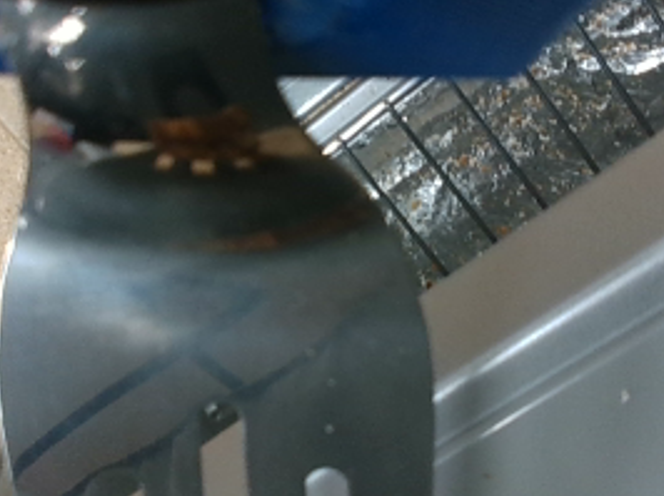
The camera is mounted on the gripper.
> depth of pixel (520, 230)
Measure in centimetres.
13.6 cm
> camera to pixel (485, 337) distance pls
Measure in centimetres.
12.7 cm
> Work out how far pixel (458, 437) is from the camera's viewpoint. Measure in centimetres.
12.7 cm
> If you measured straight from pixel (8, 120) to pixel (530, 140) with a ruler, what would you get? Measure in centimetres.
24.3 cm
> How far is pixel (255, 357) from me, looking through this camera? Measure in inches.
3.1 in
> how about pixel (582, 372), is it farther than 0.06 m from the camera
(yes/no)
yes
